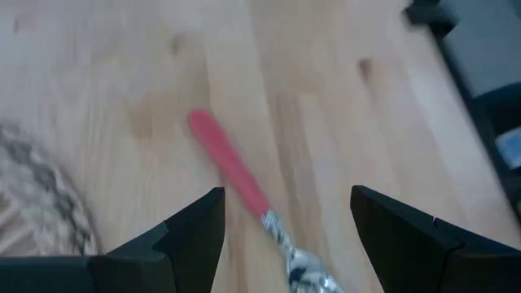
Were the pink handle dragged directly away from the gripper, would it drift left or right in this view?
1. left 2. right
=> 1
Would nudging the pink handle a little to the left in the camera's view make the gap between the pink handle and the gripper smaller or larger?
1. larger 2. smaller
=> 1
